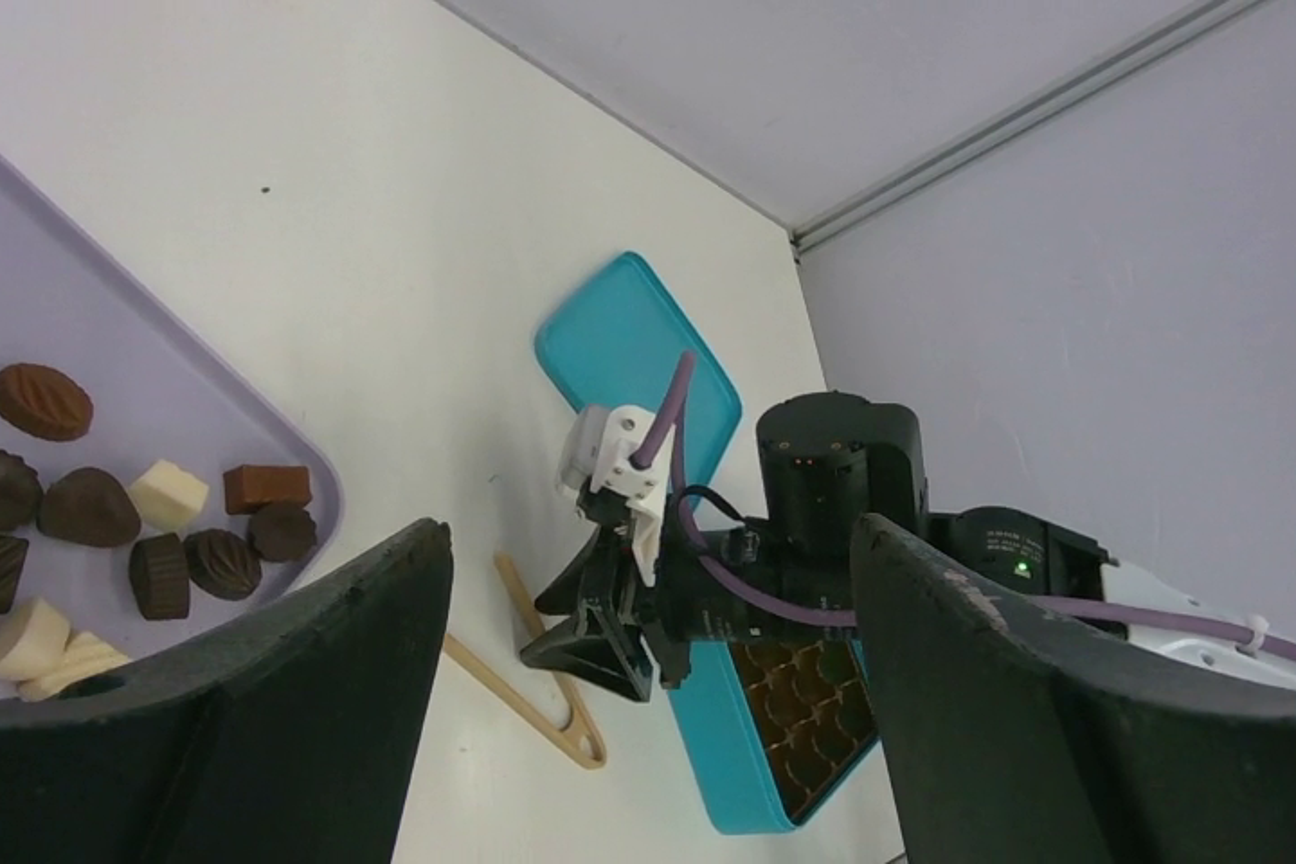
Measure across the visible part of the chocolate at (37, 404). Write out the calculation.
Physical size ~ 2.6 cm
Opposite edges: (25, 430), (56, 369)
Size in pixels = sqrt((56 - 25)**2 + (430 - 369)**2) = 68 px
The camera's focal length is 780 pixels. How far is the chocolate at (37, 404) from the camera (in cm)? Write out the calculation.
Distance from the camera = focal length * physical size / size in pixels = 780 * 2.6 / 68 = 29.8 cm
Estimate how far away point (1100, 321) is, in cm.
81.7
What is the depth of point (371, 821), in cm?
10.5
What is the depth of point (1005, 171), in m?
0.90
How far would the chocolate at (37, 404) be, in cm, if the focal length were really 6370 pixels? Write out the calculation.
Distance from the camera = focal length * physical size / size in pixels = 6370 * 2.6 / 68 = 243.6 cm
